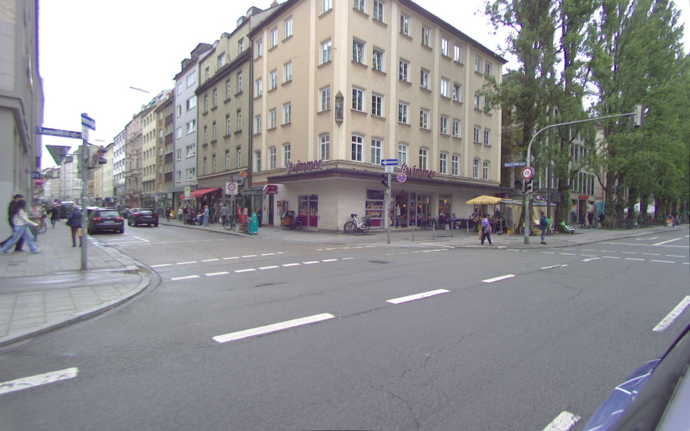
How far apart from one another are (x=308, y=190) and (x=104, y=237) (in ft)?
38.9

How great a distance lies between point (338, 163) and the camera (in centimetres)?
2179

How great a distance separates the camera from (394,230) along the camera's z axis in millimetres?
24306

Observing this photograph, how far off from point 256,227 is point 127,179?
6246cm

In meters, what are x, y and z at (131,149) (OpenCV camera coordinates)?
(-38.98, -11.16, 66.62)

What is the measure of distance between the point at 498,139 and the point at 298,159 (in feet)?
71.8

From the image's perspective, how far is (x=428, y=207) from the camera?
27900 millimetres

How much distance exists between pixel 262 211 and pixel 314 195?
6.07 m

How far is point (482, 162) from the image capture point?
33302mm

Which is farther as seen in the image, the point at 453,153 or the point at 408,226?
the point at 453,153

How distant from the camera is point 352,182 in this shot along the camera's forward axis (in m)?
22.4

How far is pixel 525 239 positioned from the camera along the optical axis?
19711 millimetres

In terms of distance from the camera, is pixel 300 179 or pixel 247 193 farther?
pixel 247 193

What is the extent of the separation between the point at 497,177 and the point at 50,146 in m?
34.2

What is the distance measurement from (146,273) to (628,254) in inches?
623

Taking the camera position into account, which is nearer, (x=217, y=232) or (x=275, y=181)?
(x=217, y=232)

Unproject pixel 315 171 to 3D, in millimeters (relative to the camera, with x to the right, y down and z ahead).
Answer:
(-1487, -2263, 21133)

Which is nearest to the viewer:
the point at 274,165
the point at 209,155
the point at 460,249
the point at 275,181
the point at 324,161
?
the point at 460,249

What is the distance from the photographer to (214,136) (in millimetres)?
37856

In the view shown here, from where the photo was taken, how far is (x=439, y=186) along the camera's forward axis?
2840 cm

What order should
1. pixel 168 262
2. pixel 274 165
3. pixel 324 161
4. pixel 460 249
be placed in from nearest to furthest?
1. pixel 168 262
2. pixel 460 249
3. pixel 324 161
4. pixel 274 165

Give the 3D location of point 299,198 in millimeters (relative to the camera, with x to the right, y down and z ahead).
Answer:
(-2882, -853, 25091)

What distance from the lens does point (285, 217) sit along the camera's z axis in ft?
81.2
